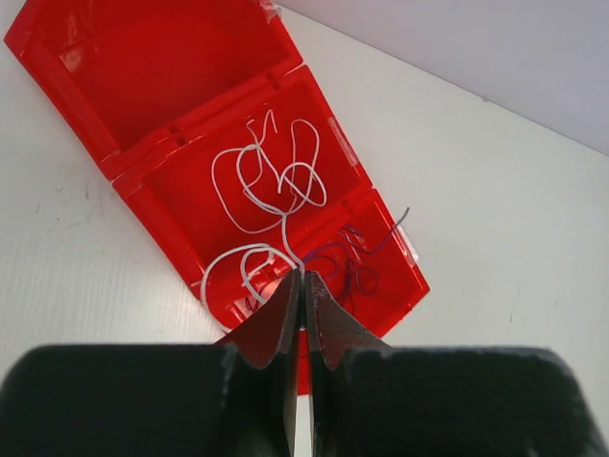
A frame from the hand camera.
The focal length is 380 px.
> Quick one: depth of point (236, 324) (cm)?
32.3 centimetres
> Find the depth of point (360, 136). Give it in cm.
42.8 centimetres
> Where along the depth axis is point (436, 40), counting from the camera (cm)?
39.8 centimetres
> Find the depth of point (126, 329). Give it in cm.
32.9 centimetres
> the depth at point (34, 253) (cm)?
30.2 centimetres
